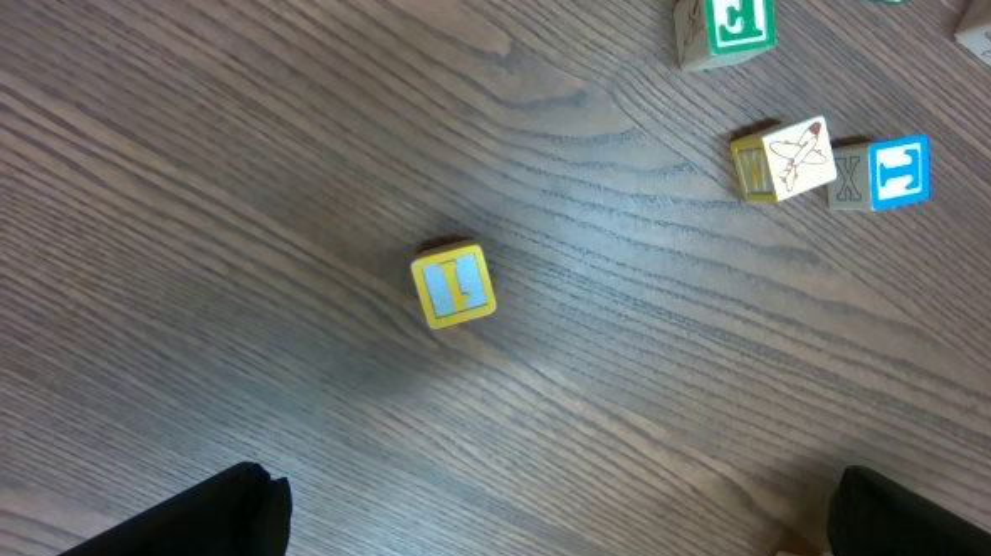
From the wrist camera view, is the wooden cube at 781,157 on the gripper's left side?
Nope.
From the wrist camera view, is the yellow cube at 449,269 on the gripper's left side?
Yep.
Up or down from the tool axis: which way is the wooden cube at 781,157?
Up.
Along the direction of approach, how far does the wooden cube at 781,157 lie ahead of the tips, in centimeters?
17.0 centimeters.
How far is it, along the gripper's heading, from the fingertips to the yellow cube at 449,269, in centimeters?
13.6 centimeters.
